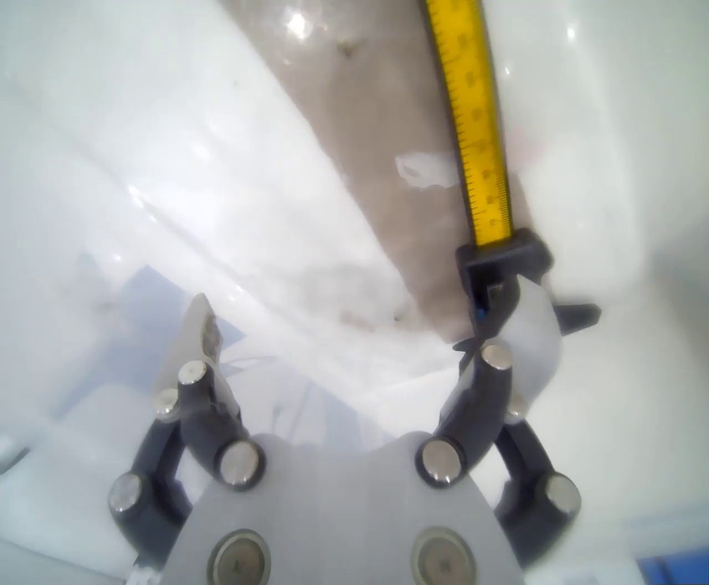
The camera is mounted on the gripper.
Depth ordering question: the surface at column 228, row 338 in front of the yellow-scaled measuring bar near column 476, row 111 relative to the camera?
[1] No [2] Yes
1
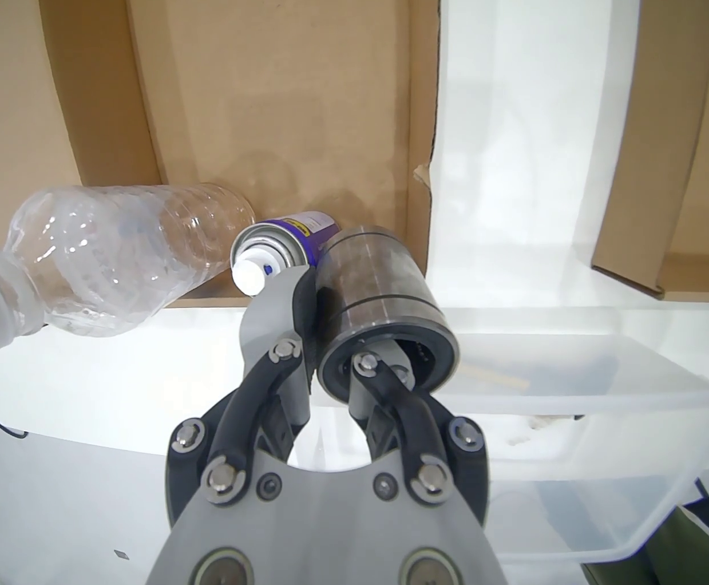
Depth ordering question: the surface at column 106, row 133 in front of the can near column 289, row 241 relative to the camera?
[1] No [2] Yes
1
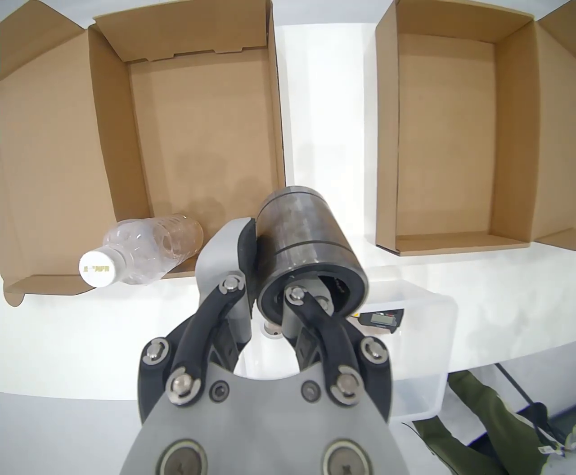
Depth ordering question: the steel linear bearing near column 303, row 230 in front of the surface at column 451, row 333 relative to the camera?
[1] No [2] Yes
2
